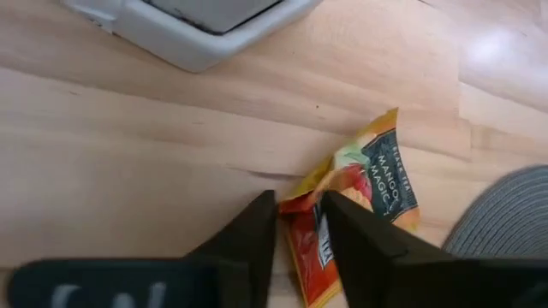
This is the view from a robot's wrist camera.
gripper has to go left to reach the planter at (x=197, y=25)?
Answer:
yep
